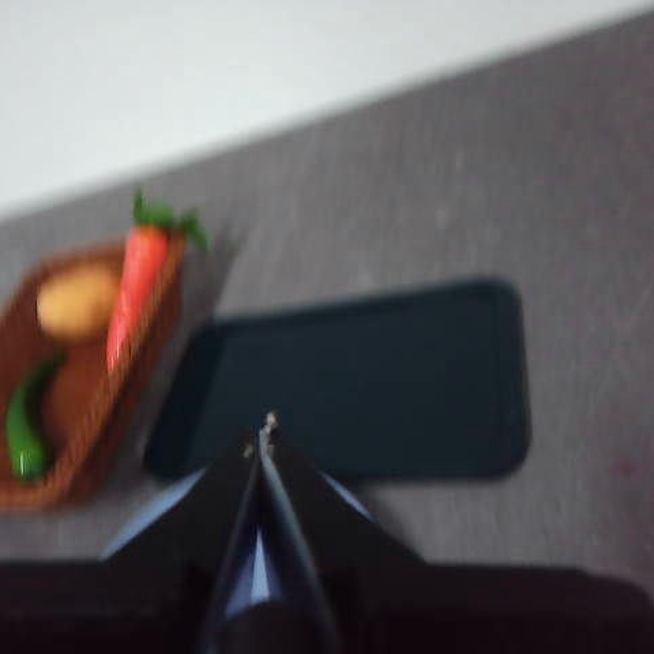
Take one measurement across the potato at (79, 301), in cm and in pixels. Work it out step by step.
Physical span ~ 7.2 cm
Endpoints: (37, 301), (115, 301)
Span in pixels = 115 - 37 = 78 px
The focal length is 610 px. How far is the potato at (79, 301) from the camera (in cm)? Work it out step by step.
Distance = focal length * physical span / span in pixels = 610 * 7.2 / 78 = 56.3 cm
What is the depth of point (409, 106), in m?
0.655
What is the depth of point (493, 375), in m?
0.385
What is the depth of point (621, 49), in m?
0.560
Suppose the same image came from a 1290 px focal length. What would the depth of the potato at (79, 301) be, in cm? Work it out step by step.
Distance = focal length * physical span / span in pixels = 1290 * 7.2 / 78 = 119.1 cm
